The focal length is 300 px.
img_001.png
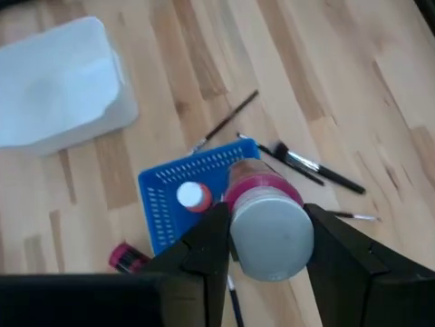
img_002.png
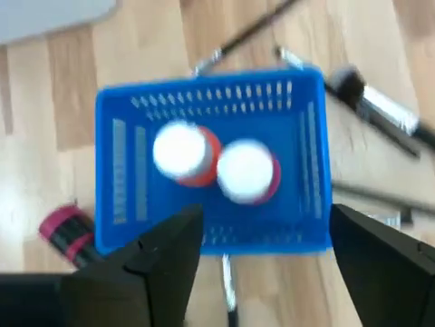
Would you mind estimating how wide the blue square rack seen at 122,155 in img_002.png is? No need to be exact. I'd estimate 15 cm.
